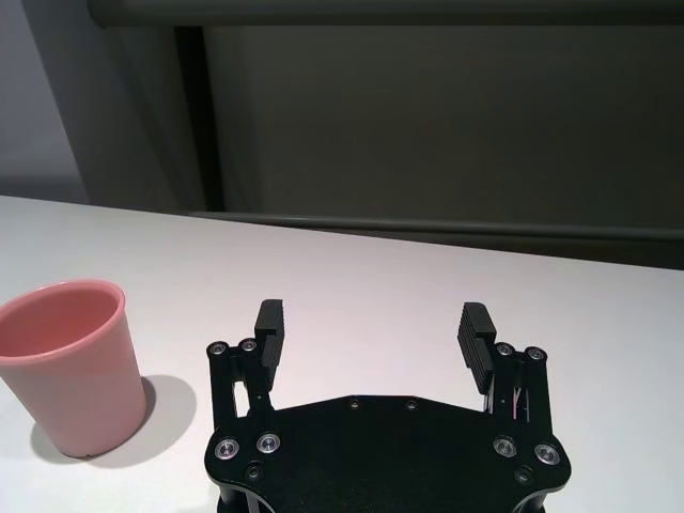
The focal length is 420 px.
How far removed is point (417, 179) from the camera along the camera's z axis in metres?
0.923

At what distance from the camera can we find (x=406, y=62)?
80.5 cm

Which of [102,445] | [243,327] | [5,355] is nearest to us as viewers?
[5,355]

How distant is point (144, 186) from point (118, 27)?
26.1cm

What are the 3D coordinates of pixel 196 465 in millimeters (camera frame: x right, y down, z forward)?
(-84, 116, 237)

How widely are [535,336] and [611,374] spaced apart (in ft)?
0.184

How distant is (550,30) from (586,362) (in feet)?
2.276

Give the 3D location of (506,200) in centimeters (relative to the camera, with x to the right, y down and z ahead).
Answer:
(35.6, -13.4, 92.7)

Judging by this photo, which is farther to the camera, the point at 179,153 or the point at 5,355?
the point at 179,153

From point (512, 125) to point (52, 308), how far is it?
0.841 m

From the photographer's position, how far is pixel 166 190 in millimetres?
852

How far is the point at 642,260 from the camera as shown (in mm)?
868

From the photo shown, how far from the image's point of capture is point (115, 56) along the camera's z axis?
672 millimetres

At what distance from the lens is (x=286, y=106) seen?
874 mm

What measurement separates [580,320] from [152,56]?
2.697ft

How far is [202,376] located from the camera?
294 millimetres

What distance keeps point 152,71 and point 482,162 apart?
67.5 centimetres

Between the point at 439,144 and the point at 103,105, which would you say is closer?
the point at 103,105

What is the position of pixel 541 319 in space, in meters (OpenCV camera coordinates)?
(0.163, 0.048, 0.347)

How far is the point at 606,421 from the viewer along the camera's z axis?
0.260m

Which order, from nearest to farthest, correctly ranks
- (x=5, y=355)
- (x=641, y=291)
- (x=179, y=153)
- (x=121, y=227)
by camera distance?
(x=5, y=355) < (x=641, y=291) < (x=121, y=227) < (x=179, y=153)

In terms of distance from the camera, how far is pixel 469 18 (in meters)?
0.584
